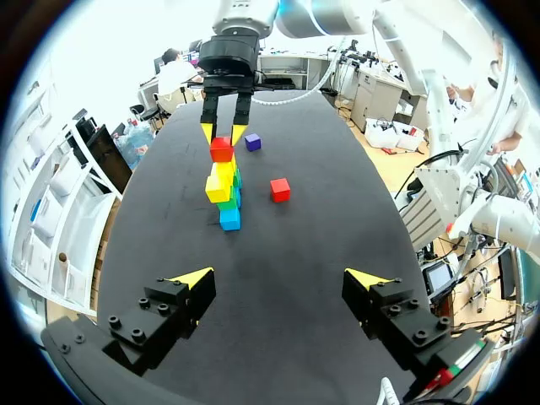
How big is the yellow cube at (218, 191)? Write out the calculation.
Actual size ≈ 4.0 cm
Opposite edges: (218, 175), (218, 202)
Size in the image = 202 - 175 = 27 px
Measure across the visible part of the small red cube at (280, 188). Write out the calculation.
Actual size ≈ 4.1 cm
Opposite edges: (279, 179), (282, 201)
Size in the image = sqrt((282 - 279)^2 + (201 - 179)^2) = 22 px
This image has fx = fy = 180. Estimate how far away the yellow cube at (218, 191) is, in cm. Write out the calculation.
Distance from the camera = focal length * actual size / size in the image = 180 * 4.0 / 27 = 26.7 cm
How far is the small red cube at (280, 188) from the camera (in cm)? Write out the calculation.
Distance from the camera = focal length * actual size / size in the image = 180 * 4.1 / 22 = 33.5 cm
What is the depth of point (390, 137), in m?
1.615
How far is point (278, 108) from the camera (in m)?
0.580
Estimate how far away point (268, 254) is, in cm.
28.6
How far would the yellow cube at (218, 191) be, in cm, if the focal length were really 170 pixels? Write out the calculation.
Distance from the camera = focal length * actual size / size in the image = 170 * 4.0 / 27 = 25.2 cm
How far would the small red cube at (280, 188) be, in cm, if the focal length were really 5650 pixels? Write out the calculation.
Distance from the camera = focal length * actual size / size in the image = 5650 * 4.1 / 22 = 1053.0 cm
